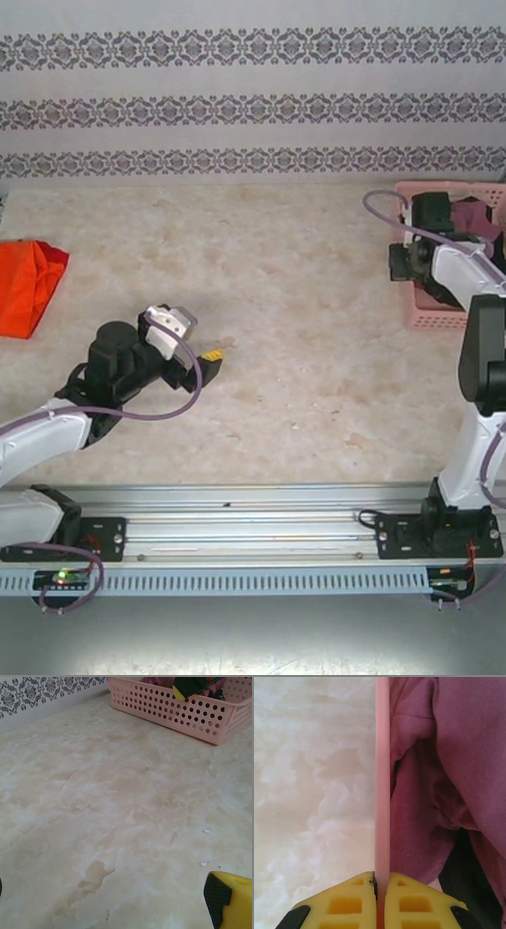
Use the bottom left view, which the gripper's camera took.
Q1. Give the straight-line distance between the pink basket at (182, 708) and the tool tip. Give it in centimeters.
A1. 43.8 centimeters

